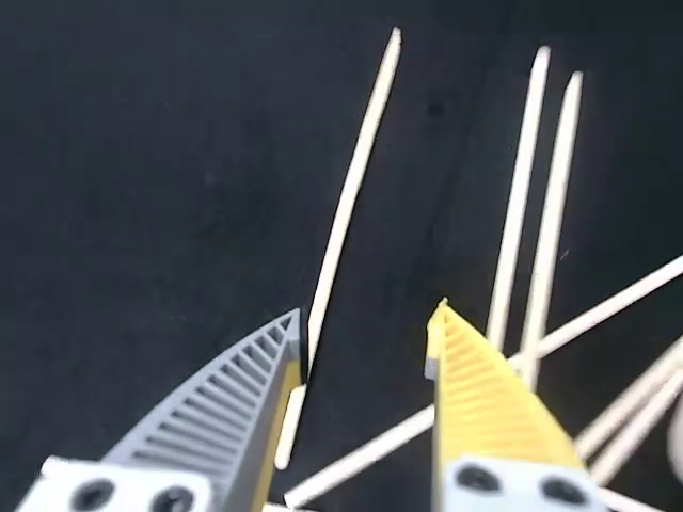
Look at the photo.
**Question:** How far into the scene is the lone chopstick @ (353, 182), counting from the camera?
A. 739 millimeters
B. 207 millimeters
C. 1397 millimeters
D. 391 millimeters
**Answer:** B. 207 millimeters

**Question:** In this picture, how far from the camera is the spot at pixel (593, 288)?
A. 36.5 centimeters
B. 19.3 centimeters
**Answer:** B. 19.3 centimeters

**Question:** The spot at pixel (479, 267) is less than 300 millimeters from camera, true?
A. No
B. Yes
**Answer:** B. Yes

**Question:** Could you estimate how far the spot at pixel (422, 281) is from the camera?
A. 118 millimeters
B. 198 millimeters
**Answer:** B. 198 millimeters

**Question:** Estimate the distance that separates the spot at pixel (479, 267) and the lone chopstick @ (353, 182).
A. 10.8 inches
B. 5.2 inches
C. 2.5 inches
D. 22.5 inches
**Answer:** C. 2.5 inches

